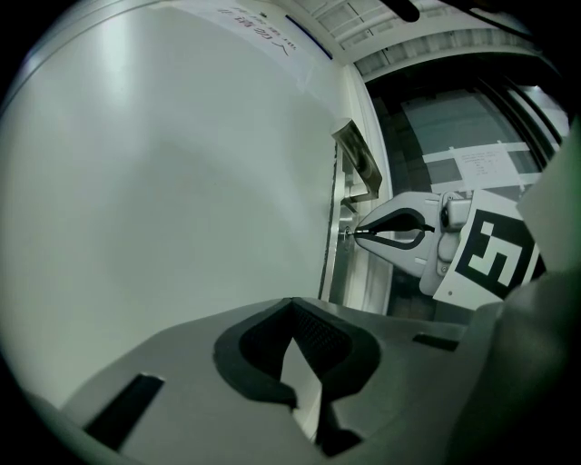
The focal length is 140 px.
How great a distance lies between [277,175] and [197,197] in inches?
3.22

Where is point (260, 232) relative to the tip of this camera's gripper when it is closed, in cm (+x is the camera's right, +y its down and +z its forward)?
(-3.8, -5.2, 1.4)

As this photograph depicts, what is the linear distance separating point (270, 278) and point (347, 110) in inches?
18.60

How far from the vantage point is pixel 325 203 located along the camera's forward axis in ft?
0.63

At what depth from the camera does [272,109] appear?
13.6 centimetres

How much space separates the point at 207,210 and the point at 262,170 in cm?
6.6

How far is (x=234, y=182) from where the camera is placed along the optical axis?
0.358 ft

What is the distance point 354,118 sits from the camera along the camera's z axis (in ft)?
1.04

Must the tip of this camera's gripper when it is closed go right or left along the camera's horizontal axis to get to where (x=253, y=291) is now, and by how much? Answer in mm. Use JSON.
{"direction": "left", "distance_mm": 43}

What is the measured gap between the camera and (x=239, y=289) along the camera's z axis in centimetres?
10.7

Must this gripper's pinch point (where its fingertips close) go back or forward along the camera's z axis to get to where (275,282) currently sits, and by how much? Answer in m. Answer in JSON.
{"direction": "forward", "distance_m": 0.022}

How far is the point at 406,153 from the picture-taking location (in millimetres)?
486

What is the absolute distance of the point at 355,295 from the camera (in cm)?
21.0

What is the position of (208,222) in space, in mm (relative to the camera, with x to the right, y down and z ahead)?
(-64, -6, 95)

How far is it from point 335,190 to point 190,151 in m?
0.19

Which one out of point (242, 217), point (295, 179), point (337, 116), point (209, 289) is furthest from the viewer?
point (337, 116)

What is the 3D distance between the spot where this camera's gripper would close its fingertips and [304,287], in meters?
0.05

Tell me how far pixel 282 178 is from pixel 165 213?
113 mm

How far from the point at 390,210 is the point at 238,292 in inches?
7.53

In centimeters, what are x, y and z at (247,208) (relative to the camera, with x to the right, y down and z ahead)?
(-4.0, -2.0, 11.7)

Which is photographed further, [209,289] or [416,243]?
[416,243]

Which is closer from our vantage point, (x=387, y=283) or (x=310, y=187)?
(x=310, y=187)

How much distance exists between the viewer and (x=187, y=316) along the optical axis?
0.08m

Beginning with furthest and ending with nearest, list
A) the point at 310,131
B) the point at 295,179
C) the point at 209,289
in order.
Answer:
1. the point at 310,131
2. the point at 295,179
3. the point at 209,289

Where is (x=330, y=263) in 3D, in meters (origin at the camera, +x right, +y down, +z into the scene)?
(0.053, 0.045, 0.181)

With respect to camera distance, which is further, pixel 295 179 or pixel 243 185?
pixel 295 179

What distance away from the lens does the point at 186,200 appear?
8.4 cm
